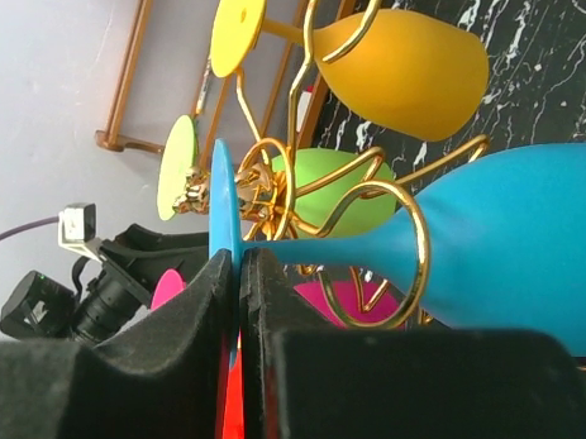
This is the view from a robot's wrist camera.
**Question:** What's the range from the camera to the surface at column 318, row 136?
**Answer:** It's 30.8 in away.

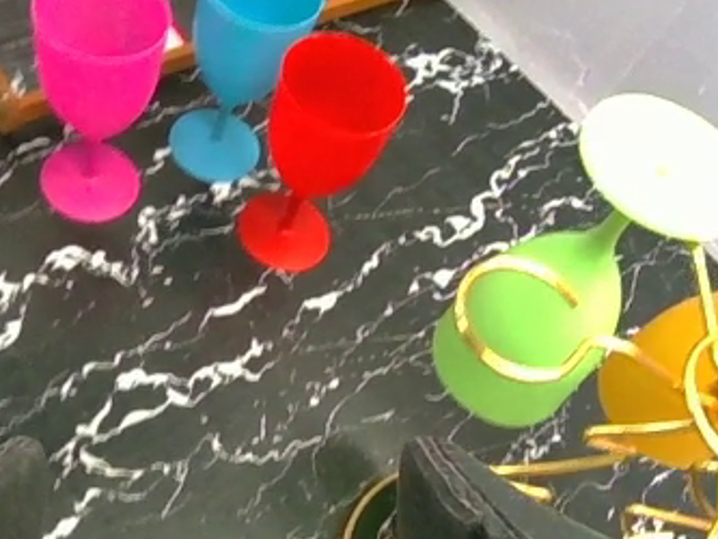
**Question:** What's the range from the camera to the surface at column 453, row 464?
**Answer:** It's 4.9 in away.

